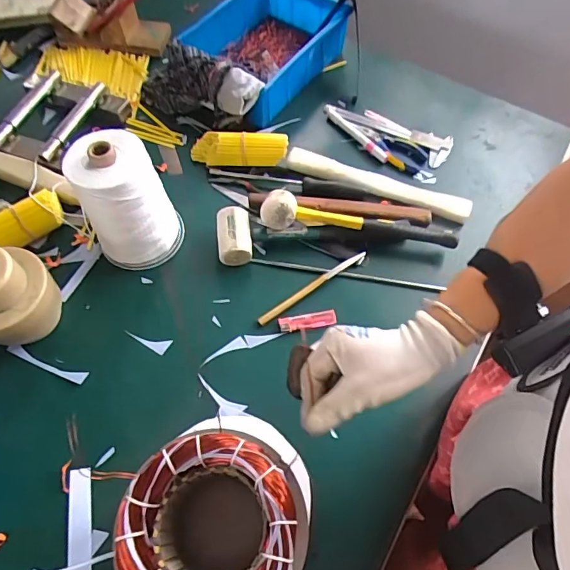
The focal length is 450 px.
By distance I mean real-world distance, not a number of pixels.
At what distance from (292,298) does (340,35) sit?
0.56 m

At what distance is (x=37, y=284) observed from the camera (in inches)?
21.91

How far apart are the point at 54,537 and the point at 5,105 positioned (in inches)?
28.30

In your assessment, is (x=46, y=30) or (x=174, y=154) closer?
(x=174, y=154)

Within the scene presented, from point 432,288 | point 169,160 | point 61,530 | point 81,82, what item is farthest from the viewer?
point 81,82

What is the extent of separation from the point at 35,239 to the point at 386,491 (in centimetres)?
59.8

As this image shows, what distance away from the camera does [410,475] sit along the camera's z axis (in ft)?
1.75

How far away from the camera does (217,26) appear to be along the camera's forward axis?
0.93 metres

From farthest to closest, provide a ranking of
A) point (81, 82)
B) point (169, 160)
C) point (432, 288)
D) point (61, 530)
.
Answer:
1. point (81, 82)
2. point (169, 160)
3. point (432, 288)
4. point (61, 530)

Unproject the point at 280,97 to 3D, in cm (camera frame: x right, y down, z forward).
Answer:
(-0.8, -32.7, 78.6)

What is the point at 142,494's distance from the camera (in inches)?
13.48

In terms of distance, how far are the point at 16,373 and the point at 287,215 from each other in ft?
1.37

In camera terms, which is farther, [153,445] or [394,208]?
[394,208]

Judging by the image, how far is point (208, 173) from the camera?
748 millimetres

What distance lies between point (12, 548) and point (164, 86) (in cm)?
71.0

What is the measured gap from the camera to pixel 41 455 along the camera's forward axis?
539mm

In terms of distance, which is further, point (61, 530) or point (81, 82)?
point (81, 82)

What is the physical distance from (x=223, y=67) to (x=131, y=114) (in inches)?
7.79

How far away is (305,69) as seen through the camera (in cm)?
80.7

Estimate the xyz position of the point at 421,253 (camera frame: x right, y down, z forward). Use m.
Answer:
(0.212, -0.048, 0.695)

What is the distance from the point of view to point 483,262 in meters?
0.37

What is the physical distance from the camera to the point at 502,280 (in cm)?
35.7

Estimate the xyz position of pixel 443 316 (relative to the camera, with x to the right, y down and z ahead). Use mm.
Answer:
(127, 25, 359)
